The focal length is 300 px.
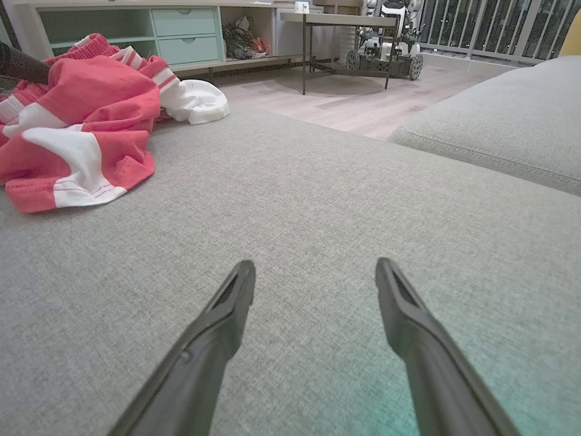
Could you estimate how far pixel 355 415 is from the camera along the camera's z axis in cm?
9.3

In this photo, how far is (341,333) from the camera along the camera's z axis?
11.7 centimetres

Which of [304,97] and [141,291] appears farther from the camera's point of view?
[304,97]

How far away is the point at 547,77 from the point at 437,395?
42.96 inches

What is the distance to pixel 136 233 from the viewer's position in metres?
0.182

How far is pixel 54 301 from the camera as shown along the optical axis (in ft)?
0.472

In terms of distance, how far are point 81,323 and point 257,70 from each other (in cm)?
309.7

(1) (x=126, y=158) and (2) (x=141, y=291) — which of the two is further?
(1) (x=126, y=158)

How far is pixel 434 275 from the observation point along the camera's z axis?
14.2 centimetres

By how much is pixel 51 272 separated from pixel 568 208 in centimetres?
34.0

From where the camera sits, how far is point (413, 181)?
0.759 feet

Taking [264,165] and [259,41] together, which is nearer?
[264,165]

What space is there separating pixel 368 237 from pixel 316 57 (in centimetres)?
341.7

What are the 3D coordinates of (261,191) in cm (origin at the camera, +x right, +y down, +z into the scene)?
(-2.0, -1.9, 21.8)

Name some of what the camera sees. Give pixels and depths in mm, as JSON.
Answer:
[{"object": "small table", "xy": [340, 20], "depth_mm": 1899}, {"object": "garment", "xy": [73, 103], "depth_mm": 245}]

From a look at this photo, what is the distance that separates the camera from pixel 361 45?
9.538 ft

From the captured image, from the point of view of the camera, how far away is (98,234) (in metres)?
0.184

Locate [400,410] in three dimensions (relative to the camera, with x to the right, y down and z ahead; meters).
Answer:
(0.037, 0.065, 0.092)
